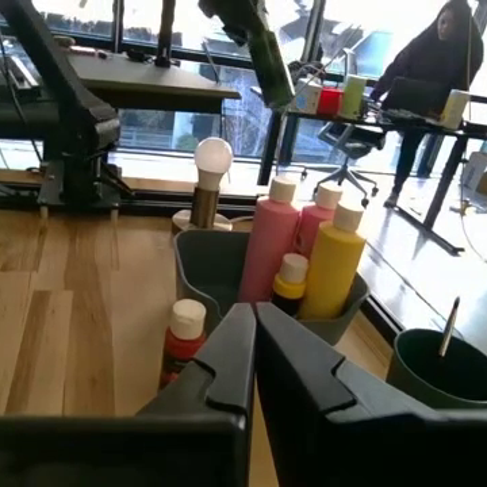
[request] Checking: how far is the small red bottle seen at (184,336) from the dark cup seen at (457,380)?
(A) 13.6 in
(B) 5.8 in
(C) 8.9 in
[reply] (C)
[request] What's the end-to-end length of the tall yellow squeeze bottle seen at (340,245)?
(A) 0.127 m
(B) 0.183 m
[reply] (A)
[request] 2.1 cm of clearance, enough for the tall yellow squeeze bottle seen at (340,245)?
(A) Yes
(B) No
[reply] (B)
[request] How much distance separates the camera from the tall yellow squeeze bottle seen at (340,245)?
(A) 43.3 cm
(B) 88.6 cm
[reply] (A)
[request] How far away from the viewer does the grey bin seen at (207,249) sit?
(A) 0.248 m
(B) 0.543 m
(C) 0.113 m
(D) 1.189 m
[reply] (B)
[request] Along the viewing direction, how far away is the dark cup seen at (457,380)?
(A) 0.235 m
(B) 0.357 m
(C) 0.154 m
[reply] (B)
